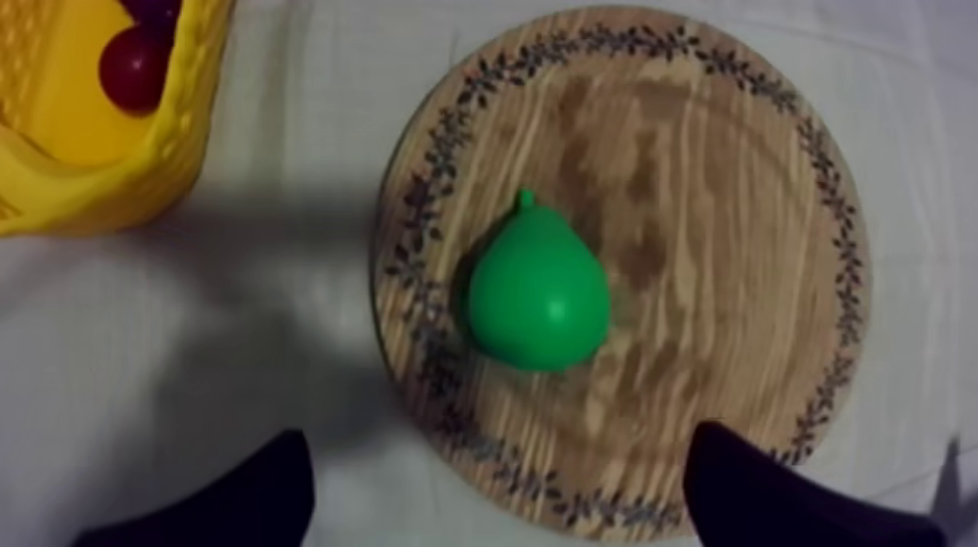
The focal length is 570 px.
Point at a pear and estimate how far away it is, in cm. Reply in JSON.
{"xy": [537, 291], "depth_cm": 25.5}
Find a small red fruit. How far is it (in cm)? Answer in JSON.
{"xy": [134, 67], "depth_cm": 26.4}
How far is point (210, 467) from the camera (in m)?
0.293
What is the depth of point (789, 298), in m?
0.324
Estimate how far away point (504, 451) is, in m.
0.302
